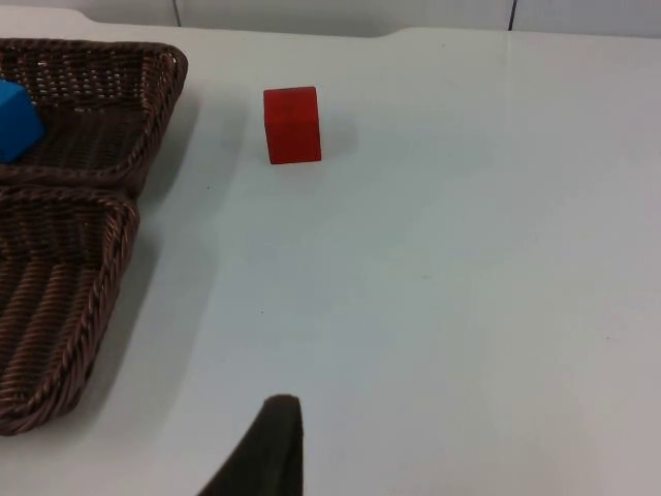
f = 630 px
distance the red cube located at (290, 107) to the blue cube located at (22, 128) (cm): 24.2
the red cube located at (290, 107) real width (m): 0.046
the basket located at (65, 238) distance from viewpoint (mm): 489
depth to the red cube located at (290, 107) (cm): 56.1
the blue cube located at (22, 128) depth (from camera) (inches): 22.5
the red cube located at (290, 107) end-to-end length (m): 0.067
